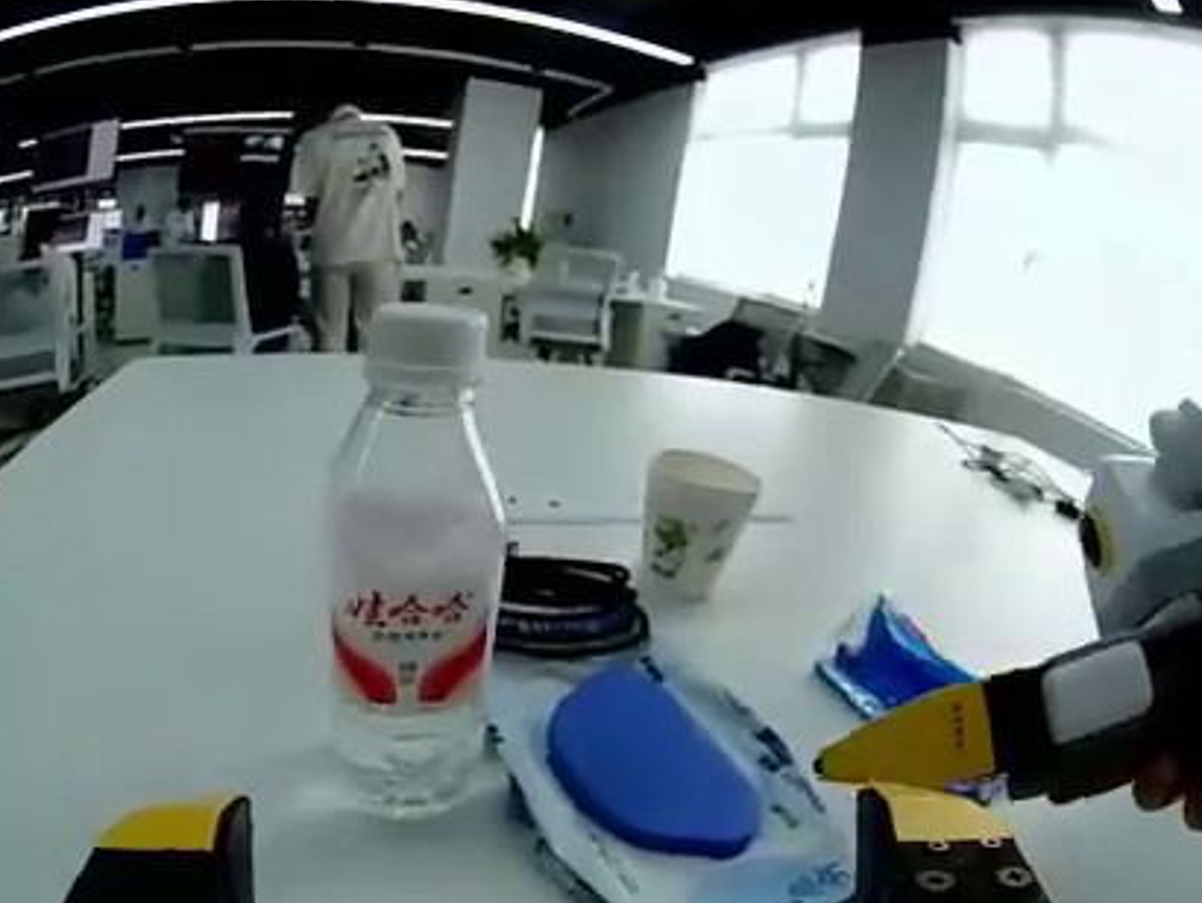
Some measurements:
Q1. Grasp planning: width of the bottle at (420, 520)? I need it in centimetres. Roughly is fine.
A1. ~5cm

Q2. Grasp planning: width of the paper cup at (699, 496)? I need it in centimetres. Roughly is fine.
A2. ~6cm

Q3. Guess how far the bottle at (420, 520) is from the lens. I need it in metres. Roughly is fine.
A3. ~0.16m

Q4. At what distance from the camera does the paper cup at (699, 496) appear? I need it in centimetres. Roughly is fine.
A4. ~35cm

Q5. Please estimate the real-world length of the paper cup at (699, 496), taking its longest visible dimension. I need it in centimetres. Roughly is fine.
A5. ~9cm

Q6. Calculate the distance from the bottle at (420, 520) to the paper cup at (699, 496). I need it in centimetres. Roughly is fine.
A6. ~23cm

